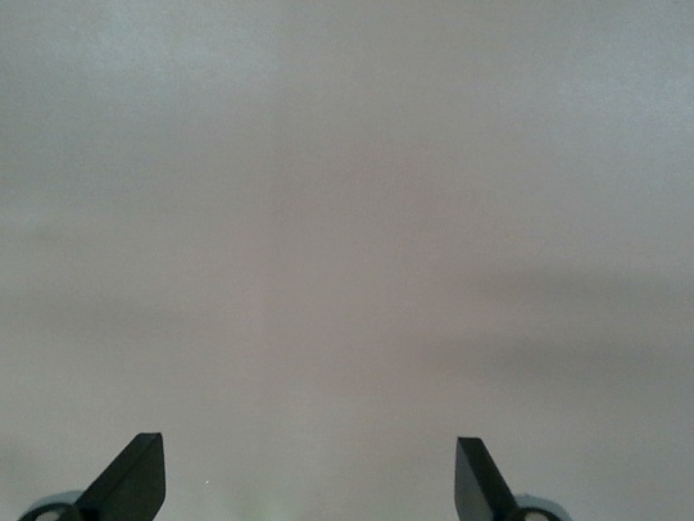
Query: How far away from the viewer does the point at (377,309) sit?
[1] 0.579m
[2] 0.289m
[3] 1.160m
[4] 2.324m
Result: [1] 0.579m
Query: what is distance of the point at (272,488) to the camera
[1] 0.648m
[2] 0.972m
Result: [1] 0.648m
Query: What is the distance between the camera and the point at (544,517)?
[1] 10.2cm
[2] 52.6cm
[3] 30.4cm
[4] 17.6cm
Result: [1] 10.2cm
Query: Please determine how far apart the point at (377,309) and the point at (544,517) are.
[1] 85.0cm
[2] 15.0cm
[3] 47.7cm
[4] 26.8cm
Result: [3] 47.7cm
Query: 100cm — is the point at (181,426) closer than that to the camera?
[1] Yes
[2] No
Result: [1] Yes
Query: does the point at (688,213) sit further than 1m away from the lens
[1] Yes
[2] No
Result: [2] No
